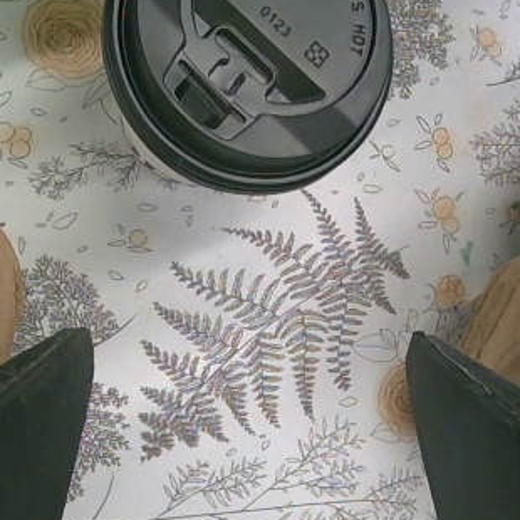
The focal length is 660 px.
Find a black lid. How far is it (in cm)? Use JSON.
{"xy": [247, 31], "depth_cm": 18.8}
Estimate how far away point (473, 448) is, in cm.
10.7
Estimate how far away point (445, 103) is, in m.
0.338
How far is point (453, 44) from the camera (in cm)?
34.0
